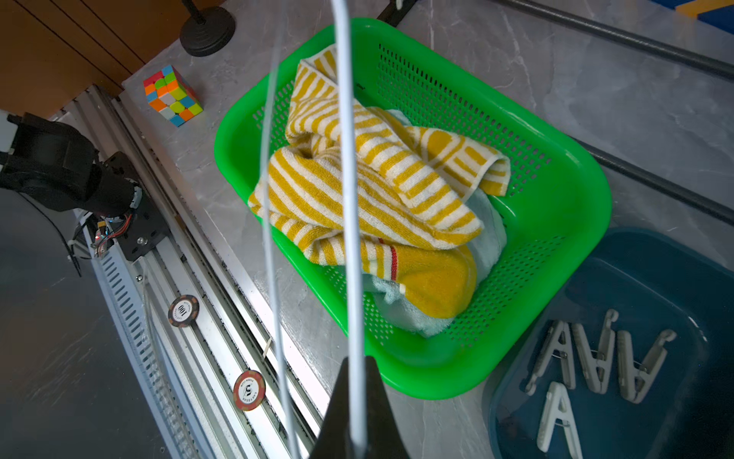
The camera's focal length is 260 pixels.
deeper of the dark tray at 655,278 and pixel 341,438 ... the dark tray at 655,278
the blue-green towel at 409,313 vs pixel 395,168 farther ... the blue-green towel at 409,313
pixel 306,121 depth (from camera) ... 25.5cm
the blue-green towel at 409,313–the dark tray at 655,278 distance ... 25.3cm
depth to pixel 637,283 ... 27.6cm
range to pixel 100,214 ... 38.7cm
depth at pixel 405,148 ... 25.1cm
pixel 498,265 depth from viewpoint ... 29.3cm
